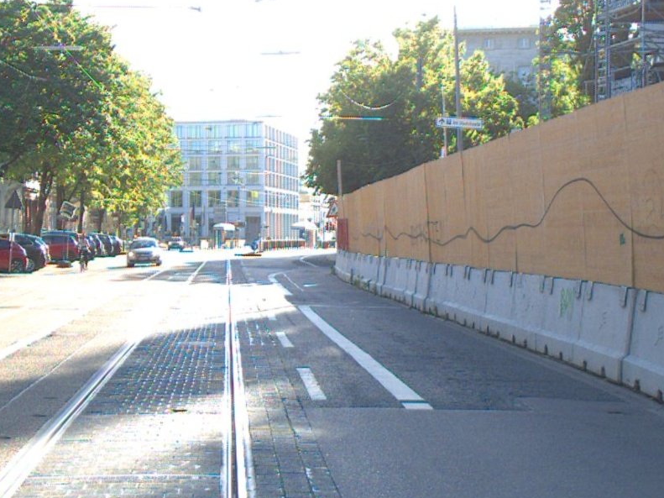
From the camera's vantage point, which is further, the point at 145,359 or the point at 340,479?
the point at 145,359

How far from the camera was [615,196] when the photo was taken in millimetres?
15622

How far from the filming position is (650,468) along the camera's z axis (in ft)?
31.4

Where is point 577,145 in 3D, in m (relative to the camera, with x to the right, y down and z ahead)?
(3.05, -1.23, 17.11)

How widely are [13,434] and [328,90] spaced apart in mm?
69509

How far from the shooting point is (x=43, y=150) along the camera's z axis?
215 ft

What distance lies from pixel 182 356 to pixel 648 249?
19.8ft

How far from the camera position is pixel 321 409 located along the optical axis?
470 inches

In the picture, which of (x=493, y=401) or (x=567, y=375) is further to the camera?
(x=567, y=375)

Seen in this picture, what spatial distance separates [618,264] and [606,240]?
488 millimetres

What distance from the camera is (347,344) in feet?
63.1

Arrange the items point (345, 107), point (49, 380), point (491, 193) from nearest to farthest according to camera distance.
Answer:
point (49, 380) < point (491, 193) < point (345, 107)

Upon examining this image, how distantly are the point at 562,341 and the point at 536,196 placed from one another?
8.80 feet

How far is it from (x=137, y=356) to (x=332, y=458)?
326 inches

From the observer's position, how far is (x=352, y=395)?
1309 cm

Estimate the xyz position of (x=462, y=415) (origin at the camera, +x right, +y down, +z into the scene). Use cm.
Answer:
(113, 138, 1191)

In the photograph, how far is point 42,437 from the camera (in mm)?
10330

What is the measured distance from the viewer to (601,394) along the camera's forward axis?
13.8 metres

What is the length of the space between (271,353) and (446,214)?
10385 mm

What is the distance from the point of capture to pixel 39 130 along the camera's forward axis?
56815 millimetres

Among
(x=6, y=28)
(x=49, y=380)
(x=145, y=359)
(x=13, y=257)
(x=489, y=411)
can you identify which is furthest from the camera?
(x=13, y=257)

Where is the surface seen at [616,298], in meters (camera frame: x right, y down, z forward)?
(3.22, 0.54, 15.59)

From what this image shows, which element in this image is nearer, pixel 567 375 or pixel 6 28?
pixel 567 375
